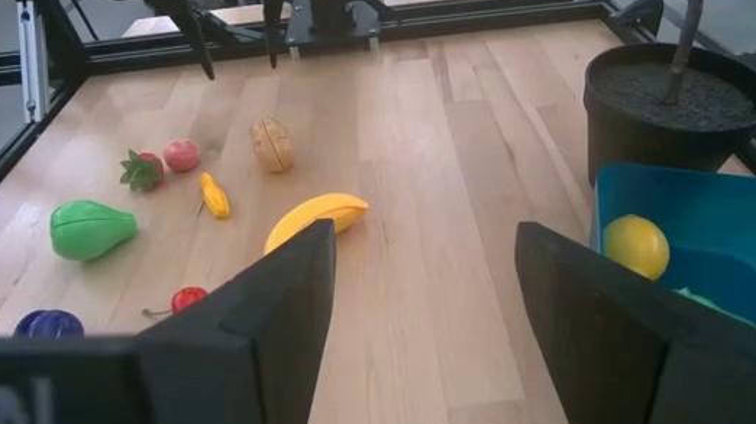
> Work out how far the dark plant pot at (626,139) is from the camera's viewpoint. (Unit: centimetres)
It's about 32 cm away.
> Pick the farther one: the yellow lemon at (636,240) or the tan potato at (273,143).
The tan potato.
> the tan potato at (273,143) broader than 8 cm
Nope.
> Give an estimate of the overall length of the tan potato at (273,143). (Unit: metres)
About 0.05 m.
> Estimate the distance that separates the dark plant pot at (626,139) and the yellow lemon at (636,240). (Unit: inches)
Close to 3 in.
